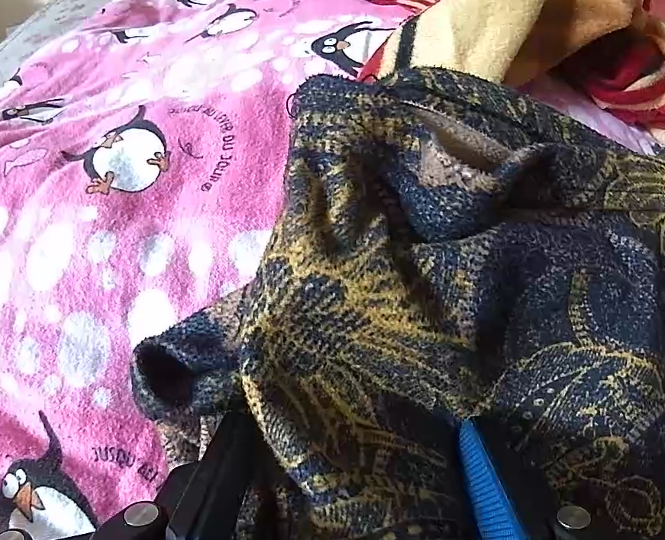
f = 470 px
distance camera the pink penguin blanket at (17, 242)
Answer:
approx. 140 mm
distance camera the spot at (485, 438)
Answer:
approx. 92 mm
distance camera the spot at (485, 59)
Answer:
approx. 155 mm
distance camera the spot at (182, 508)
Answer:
approx. 73 mm
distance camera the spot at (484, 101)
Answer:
approx. 117 mm
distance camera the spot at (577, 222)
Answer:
approx. 123 mm
